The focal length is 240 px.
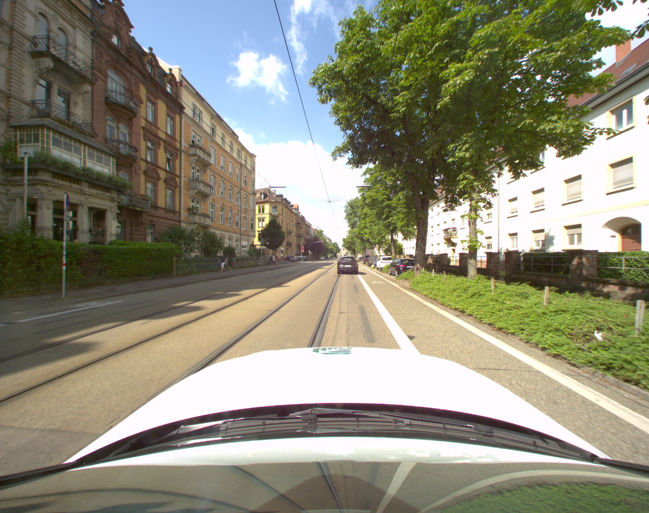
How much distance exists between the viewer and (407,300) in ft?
27.6

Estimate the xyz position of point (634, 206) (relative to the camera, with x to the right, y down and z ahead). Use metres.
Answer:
(15.25, -2.41, 12.10)

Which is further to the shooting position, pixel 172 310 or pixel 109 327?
pixel 172 310

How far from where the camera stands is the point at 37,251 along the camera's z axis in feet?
29.9

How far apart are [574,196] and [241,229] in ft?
129

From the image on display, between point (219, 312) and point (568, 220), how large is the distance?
68.8ft

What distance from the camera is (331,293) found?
32.3 feet

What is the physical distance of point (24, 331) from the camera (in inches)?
188

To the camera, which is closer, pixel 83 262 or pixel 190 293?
pixel 190 293

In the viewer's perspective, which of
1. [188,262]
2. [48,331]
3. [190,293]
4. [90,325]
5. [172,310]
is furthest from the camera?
[188,262]

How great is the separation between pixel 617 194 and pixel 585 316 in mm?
14722

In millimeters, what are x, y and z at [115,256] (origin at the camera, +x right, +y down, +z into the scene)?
(-10786, 59, 12242)

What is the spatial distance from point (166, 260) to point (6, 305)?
8417mm

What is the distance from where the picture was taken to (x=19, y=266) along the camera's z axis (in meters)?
8.49

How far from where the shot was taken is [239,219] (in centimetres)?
4014

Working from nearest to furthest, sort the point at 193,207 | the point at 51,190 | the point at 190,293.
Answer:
the point at 190,293, the point at 51,190, the point at 193,207

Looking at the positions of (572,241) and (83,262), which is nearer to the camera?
(83,262)

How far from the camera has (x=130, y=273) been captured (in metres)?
13.2

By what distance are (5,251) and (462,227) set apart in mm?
35313

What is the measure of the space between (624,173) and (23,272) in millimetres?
26927

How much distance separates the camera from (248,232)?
43348 mm

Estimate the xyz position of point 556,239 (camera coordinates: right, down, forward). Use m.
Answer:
(15.62, -1.03, 16.65)

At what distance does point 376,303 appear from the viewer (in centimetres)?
767
